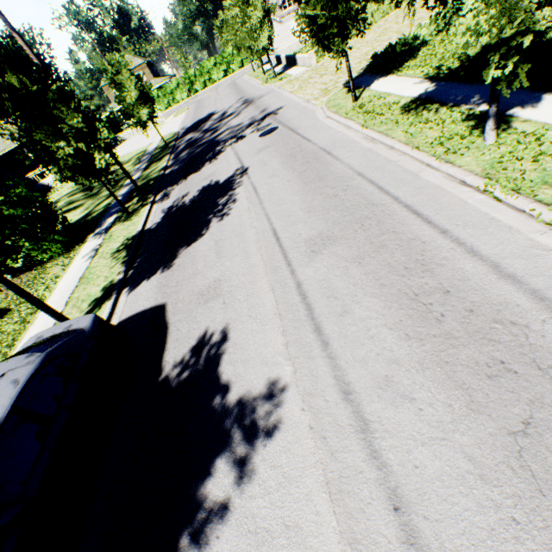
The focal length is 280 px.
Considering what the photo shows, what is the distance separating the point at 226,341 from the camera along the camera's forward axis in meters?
5.07

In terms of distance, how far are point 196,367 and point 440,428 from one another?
3735 mm

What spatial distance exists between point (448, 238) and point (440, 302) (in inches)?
54.9

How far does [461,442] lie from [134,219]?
1296 centimetres

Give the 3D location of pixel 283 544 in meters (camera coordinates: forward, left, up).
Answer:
(2.81, -0.07, -2.74)

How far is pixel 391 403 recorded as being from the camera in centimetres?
332

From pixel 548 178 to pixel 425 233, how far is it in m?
2.09

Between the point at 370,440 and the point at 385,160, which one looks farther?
the point at 385,160

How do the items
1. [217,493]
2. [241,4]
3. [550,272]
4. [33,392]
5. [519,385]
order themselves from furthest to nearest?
1. [241,4]
2. [33,392]
3. [550,272]
4. [217,493]
5. [519,385]

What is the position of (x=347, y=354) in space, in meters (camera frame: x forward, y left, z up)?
(3.96, -1.02, -1.13)

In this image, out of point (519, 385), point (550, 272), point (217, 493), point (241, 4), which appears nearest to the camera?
point (519, 385)

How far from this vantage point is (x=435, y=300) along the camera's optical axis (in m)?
4.01

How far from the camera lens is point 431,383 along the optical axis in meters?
3.29

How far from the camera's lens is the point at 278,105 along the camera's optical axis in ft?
55.7

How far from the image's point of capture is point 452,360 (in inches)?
133

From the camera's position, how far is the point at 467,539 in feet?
7.77

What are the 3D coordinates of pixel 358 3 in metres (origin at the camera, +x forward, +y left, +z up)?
(9.57, -2.86, 9.47)

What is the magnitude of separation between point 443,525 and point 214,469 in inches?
101

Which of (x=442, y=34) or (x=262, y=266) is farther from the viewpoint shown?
(x=442, y=34)

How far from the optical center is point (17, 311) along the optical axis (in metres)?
10.0

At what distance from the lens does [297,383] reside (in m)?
3.96

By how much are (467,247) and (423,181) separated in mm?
2337

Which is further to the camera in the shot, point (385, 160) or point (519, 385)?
point (385, 160)
